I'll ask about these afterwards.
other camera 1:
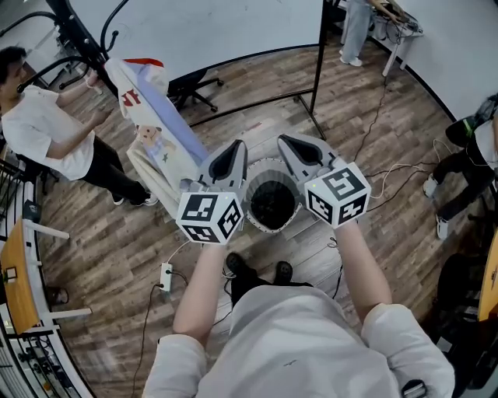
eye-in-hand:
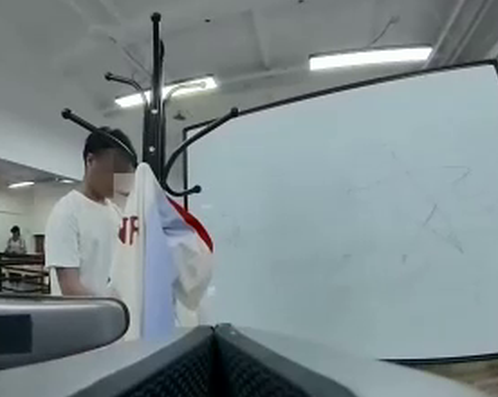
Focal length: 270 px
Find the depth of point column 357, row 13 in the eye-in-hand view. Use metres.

2.66

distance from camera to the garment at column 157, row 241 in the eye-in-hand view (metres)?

0.42

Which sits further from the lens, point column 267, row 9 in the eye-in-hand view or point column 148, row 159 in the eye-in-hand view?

point column 267, row 9 in the eye-in-hand view

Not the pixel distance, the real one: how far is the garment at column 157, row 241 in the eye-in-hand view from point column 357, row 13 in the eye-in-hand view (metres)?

3.39

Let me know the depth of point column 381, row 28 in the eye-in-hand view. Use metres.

2.83

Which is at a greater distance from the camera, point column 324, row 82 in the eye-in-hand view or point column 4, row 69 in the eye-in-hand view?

point column 324, row 82 in the eye-in-hand view

